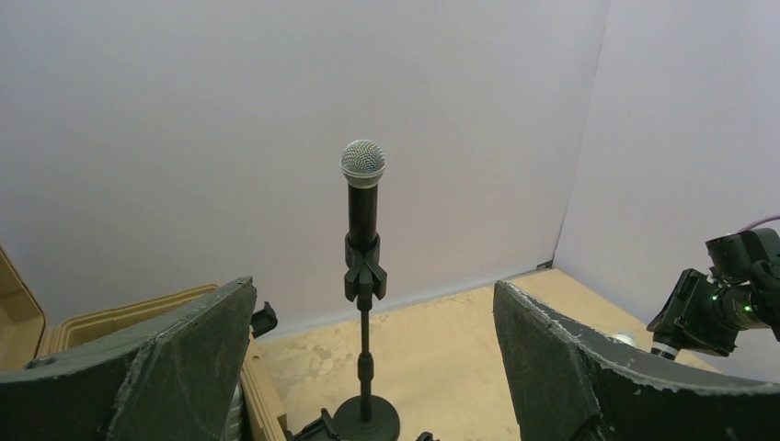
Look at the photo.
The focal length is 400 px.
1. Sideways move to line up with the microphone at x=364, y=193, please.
2.7 centimetres left.
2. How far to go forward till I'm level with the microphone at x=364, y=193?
Approx. 24.8 centimetres.
